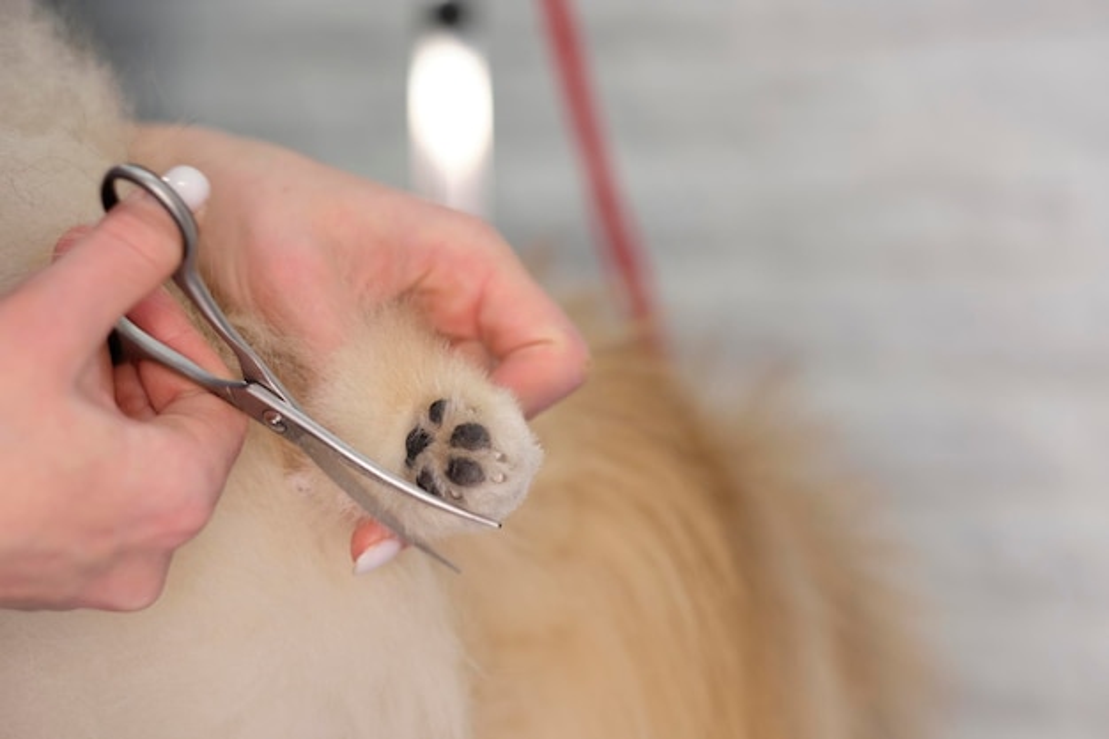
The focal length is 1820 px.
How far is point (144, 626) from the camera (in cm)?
58.6
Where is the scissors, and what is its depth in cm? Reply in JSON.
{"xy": [261, 378], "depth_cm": 54.6}
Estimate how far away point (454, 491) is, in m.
0.56
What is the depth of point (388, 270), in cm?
62.4
